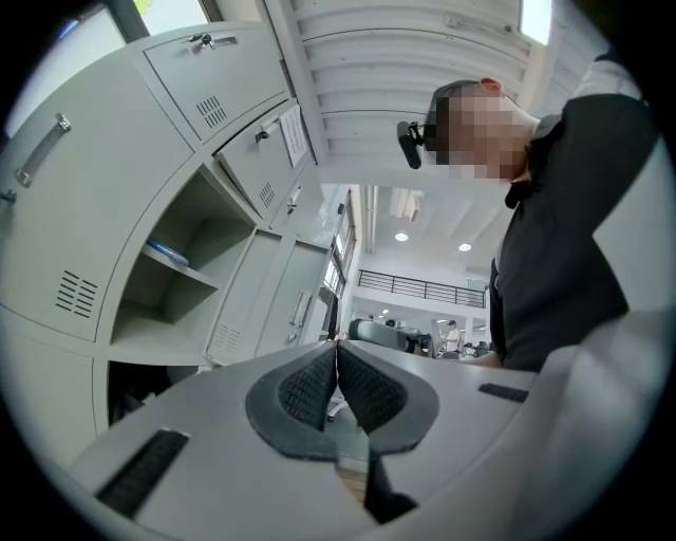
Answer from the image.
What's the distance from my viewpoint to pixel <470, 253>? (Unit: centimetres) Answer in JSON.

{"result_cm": 489.4}

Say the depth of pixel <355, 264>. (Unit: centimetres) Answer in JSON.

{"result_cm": 555.1}

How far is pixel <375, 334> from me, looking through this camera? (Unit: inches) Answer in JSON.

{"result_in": 7.3}

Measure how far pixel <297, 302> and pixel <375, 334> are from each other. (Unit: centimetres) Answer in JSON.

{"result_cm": 29.2}

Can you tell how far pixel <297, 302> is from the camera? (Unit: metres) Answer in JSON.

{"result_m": 0.430}

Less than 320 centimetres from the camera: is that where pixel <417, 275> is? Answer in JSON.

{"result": false}

